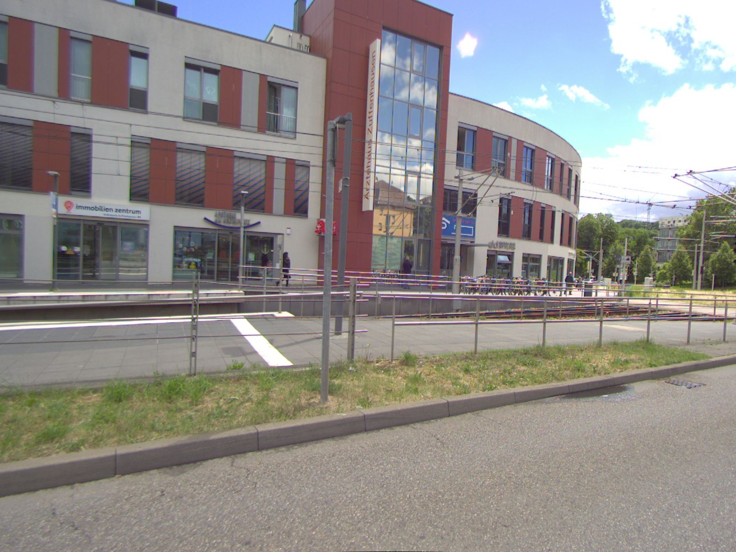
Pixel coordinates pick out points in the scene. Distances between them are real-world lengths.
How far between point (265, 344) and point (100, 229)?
20628 millimetres

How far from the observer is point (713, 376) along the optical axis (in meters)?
6.54

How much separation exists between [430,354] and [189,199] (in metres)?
19.6

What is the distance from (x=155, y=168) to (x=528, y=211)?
83.5ft

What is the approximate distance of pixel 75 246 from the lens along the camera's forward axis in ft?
69.8

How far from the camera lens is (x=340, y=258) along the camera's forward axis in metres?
8.16

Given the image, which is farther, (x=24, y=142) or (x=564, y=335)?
(x=24, y=142)

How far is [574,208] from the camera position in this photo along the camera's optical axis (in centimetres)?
4384

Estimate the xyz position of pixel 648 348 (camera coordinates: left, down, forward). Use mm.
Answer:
(-5133, 1278, 7970)

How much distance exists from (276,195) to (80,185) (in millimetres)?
8678

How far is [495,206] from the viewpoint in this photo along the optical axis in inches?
1243

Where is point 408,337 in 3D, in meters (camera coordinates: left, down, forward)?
(-0.70, 1.03, 7.80)

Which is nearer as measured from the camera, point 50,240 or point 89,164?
point 50,240

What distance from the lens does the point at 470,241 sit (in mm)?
29670

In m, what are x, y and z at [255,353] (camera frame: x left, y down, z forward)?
(1.54, 1.03, 6.30)

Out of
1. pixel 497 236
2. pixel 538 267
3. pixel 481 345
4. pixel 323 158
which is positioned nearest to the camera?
pixel 323 158

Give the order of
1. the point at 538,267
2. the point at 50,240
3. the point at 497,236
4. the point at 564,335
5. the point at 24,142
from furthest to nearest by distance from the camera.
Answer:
the point at 538,267, the point at 497,236, the point at 24,142, the point at 50,240, the point at 564,335

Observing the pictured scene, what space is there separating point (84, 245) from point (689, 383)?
25.5 m

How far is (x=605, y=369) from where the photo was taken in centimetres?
629

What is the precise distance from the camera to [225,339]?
23.8ft

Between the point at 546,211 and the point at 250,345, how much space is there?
3393 cm

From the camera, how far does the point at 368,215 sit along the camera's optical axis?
25.9 m

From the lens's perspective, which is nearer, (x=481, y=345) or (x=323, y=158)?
(x=323, y=158)
